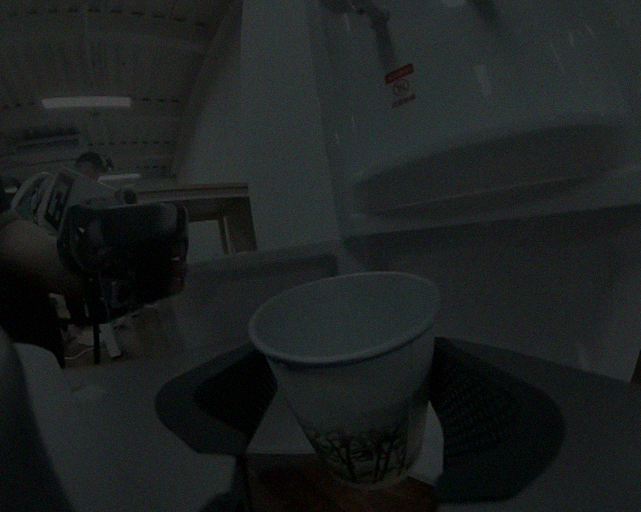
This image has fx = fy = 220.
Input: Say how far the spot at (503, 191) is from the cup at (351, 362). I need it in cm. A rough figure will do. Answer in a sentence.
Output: It's about 16 centimetres.
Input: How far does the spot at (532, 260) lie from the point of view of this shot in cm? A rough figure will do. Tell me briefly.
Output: 16 centimetres.
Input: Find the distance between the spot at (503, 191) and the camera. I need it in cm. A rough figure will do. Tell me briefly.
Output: Maybe 13 centimetres.
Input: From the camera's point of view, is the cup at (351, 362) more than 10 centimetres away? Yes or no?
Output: No
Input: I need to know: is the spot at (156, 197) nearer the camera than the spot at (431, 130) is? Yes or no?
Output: No
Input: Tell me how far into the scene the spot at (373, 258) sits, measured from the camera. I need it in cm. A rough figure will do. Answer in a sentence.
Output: It's about 29 centimetres away.
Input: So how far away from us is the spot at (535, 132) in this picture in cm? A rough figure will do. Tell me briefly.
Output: Depth: 8 centimetres.
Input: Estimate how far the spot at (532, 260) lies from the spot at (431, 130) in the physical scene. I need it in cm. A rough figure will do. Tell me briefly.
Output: Looks like 17 centimetres.
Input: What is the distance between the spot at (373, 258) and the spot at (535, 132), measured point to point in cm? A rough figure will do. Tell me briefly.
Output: Looks like 23 centimetres.
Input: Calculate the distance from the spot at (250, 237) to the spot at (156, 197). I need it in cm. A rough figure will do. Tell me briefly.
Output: Estimated: 77 centimetres.
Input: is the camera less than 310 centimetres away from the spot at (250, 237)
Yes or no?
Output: Yes
